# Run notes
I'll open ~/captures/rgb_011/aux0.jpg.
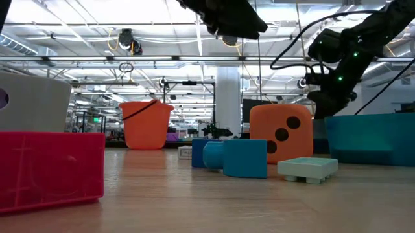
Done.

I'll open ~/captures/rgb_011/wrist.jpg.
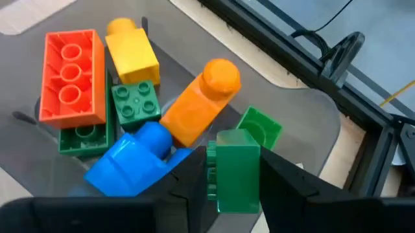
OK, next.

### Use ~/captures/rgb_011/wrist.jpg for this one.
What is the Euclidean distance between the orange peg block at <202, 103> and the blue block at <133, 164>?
approx. 6.4 cm

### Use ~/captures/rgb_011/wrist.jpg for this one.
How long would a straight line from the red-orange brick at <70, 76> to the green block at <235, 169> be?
approx. 12.4 cm

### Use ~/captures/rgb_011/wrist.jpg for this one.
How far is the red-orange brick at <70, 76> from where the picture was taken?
approx. 13.8 cm

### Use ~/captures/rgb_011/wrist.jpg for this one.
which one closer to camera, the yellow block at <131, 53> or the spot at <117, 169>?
the spot at <117, 169>

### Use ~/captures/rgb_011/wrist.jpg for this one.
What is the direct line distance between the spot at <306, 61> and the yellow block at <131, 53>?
approx. 17.0 cm

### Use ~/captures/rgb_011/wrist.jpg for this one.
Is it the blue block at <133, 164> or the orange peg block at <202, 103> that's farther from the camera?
the orange peg block

